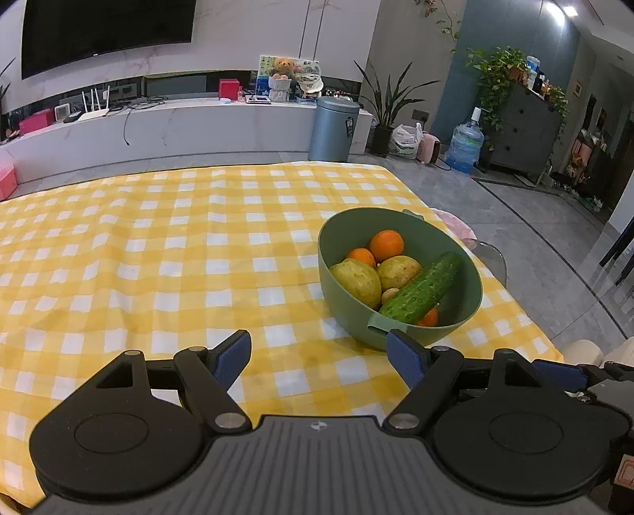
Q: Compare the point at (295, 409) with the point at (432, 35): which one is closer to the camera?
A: the point at (295, 409)
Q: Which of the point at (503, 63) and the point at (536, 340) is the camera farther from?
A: the point at (503, 63)
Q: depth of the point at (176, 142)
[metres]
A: about 1.45 metres
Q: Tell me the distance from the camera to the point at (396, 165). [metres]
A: about 1.93 metres
